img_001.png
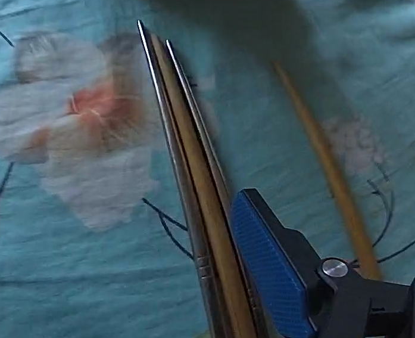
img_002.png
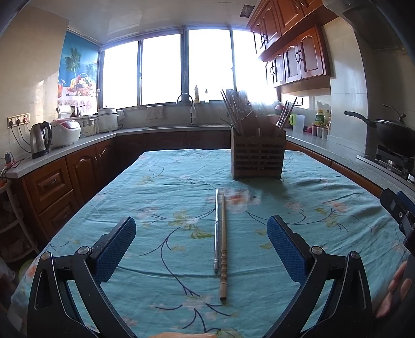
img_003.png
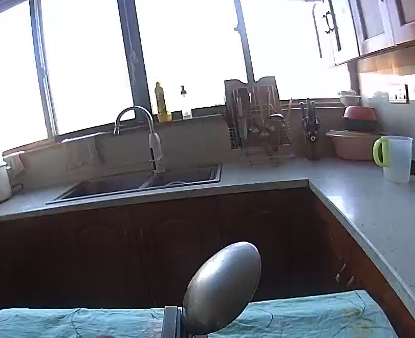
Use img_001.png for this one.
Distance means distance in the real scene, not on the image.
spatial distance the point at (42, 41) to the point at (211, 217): 11.7 centimeters
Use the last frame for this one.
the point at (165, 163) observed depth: 155.8 centimeters
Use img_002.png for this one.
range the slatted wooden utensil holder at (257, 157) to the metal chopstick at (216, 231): 24.4 centimeters
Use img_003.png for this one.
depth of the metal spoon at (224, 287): 9.5 centimeters
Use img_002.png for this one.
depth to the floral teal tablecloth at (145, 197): 33.0 centimeters
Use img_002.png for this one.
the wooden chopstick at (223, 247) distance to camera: 19.3 centimeters
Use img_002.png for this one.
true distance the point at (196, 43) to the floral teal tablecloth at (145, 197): 217.8 centimeters
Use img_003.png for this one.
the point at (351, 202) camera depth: 79.3 centimeters
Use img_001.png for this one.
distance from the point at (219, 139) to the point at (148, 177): 3.6 centimeters
